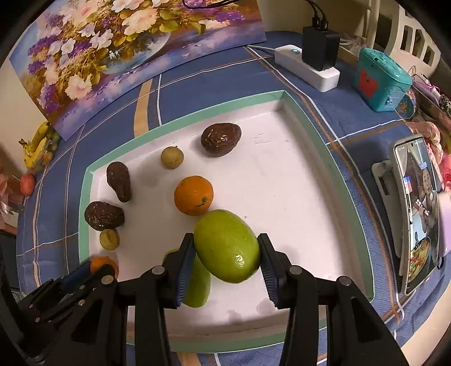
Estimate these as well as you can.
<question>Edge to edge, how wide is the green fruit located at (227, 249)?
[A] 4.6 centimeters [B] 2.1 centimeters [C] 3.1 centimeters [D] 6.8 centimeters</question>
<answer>[A] 4.6 centimeters</answer>
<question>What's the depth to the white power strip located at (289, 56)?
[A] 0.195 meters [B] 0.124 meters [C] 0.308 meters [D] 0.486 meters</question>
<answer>[A] 0.195 meters</answer>
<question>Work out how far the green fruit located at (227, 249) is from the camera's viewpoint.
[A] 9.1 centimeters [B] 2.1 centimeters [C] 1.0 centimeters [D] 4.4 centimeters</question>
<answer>[A] 9.1 centimeters</answer>
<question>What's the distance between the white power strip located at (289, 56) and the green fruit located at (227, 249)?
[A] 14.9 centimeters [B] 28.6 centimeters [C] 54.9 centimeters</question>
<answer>[B] 28.6 centimeters</answer>
